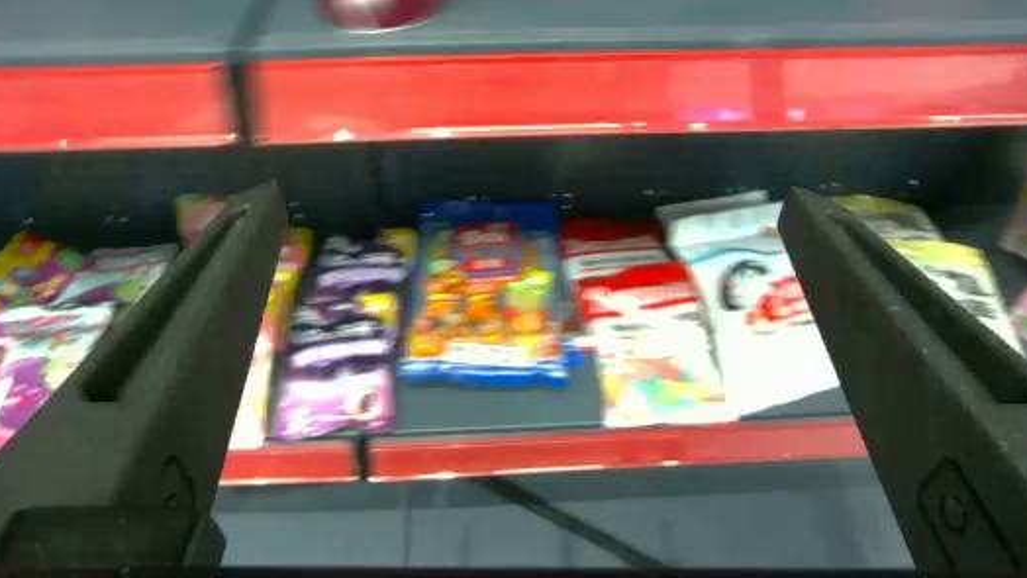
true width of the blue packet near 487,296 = 15.6 cm
